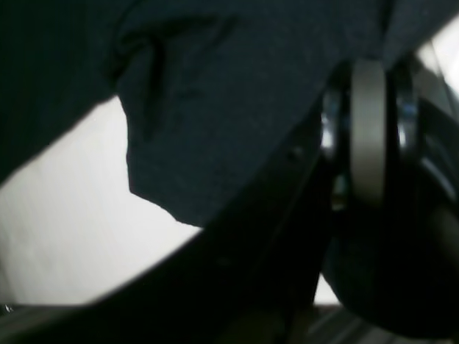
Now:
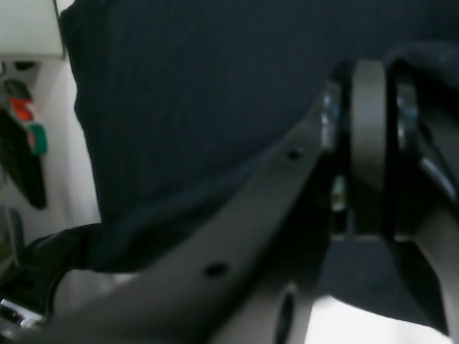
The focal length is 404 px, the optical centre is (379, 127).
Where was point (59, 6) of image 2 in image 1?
out of view
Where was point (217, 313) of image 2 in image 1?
on the gripper
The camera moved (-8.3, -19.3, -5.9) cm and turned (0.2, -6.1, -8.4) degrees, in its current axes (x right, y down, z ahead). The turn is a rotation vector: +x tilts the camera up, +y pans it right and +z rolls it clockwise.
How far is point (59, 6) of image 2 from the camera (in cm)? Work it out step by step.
Match in image 1: out of view, so can't triangulate
Estimated depth ≈ 54.3 cm
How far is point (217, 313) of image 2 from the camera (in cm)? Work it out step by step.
Match in image 1: it moves with the camera, so can't triangulate
Estimated depth ≈ 5.0 cm
